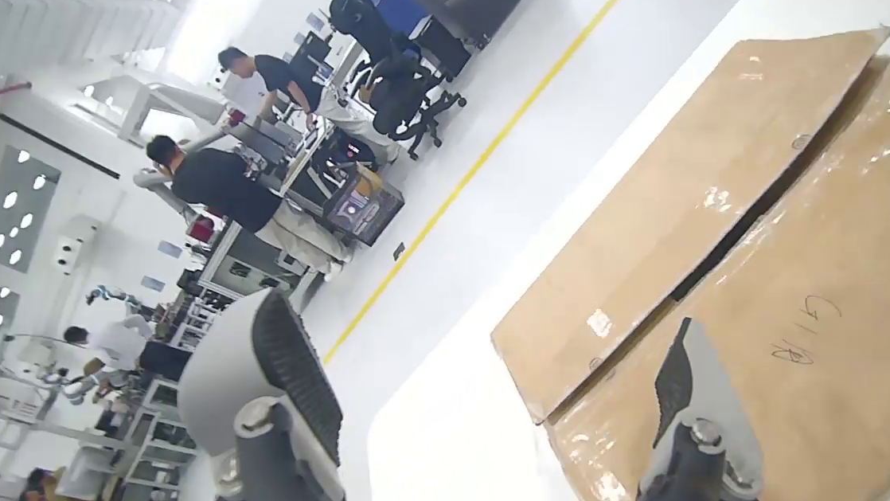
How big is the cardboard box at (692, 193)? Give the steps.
Physical size ≈ 32.1 cm
Opposite edges: (521, 396), (825, 36)
Apparent size = √((825 − 521)² + (396 − 36)²) = 471 px
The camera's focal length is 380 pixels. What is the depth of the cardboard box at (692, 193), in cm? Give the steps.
Distance from the camera = focal length × physical size / apparent size = 380 × 32.1 / 471 = 25.9 cm
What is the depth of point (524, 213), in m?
1.804
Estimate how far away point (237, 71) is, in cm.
271.1
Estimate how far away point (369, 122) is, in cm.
337.0
